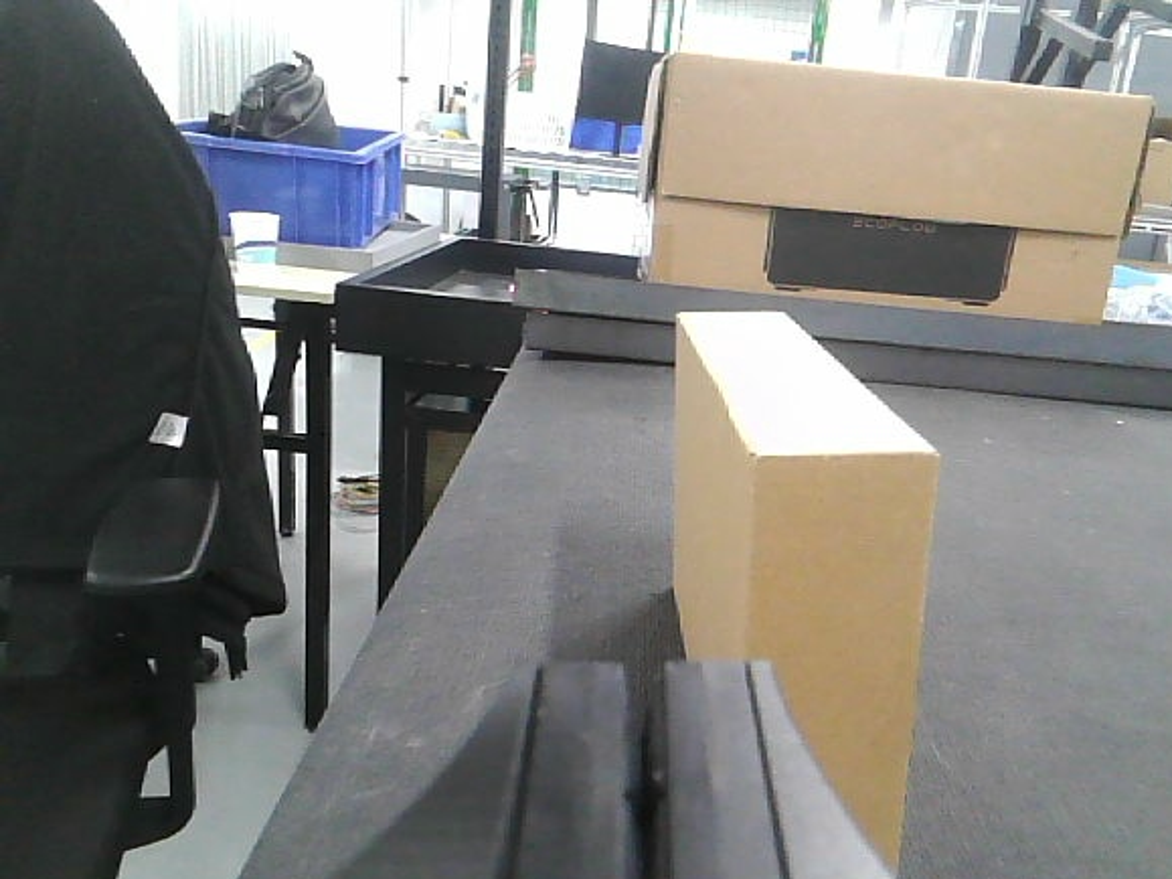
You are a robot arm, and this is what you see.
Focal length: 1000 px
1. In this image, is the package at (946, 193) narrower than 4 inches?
No
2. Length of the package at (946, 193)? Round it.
Around 19 inches
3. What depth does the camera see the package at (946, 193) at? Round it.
Around 38 inches
